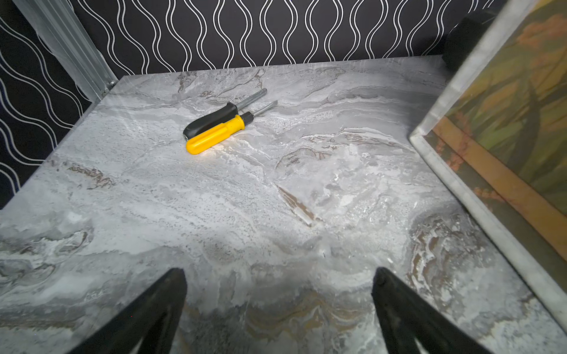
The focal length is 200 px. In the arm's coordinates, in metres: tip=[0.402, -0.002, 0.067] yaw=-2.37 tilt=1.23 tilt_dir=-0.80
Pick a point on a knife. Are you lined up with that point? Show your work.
Knife: pixel (215, 135)
Spot straight below the gripper: (281, 308)
Error right in the picture ≈ -0.077 m
Error up in the picture ≈ 0.163 m
Picture right, in the arm's axes = (cos(yaw), sin(yaw)) = (cos(-2.37), sin(-2.37)) = (-0.717, -0.697)
Picture up, in the arm's axes = (-sin(yaw), cos(yaw)) = (0.697, -0.717)
Move = error right * picture right + error up * picture up = -0.077 * (-0.717, -0.697) + 0.163 * (0.697, -0.717) = (0.169, -0.063) m
New position = tip + move = (0.402, -0.002) + (0.169, -0.063) = (0.571, -0.065) m
Length of the move = sqrt(0.169^2 + (-0.063)^2) = 0.180 m
Lined up (within 0.02 m)? 0.180 >= 0.02, so no
